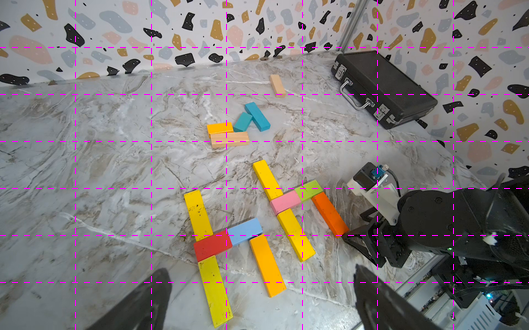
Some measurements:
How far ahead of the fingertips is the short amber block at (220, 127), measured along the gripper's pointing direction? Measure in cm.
38.3 cm.
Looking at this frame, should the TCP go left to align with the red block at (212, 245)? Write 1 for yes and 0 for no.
1
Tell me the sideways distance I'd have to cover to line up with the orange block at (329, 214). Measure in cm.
Right by 14.0 cm.
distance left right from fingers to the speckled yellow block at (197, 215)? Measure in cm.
Left by 11.6 cm.
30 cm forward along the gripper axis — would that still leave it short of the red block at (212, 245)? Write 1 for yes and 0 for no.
0
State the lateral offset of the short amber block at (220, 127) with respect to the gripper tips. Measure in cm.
Left by 9.9 cm.
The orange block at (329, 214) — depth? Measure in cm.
38.1 cm.
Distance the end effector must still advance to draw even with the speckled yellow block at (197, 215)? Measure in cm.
20.4 cm.
